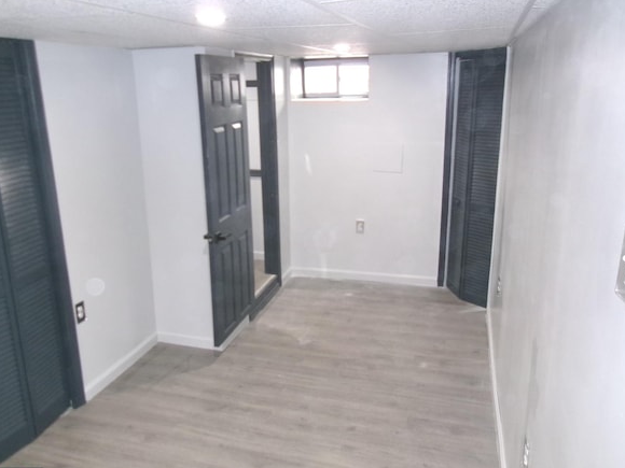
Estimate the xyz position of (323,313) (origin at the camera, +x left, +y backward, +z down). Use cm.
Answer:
(-10, -462, 71)

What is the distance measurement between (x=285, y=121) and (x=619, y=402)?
437 cm

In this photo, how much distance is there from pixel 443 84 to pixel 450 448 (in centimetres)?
313

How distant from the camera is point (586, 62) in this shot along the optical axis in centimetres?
146

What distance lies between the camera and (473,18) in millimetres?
2127

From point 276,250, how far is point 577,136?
3.85 meters

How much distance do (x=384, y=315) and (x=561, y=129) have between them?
3.03 metres

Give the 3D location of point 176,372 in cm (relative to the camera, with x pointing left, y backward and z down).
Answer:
(97, -365, 99)

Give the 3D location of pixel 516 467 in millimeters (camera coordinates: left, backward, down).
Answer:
(-893, -2266, 1023)

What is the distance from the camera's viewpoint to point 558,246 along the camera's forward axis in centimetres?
165

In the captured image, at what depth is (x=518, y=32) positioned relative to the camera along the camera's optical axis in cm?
293

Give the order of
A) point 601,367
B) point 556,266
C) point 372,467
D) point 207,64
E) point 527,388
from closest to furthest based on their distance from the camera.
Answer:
point 601,367, point 556,266, point 527,388, point 372,467, point 207,64

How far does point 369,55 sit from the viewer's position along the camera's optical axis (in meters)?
4.74

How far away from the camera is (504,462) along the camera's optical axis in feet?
8.69

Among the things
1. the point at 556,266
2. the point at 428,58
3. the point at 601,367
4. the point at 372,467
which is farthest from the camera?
the point at 428,58

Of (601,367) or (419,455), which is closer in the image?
(601,367)

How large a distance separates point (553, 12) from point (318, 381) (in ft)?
8.51

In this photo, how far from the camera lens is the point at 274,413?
320 centimetres

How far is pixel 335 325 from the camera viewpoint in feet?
14.4

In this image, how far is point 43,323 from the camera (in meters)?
2.96

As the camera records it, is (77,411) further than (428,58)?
No

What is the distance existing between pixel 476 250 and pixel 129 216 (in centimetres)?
290

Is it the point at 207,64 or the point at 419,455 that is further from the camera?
the point at 207,64
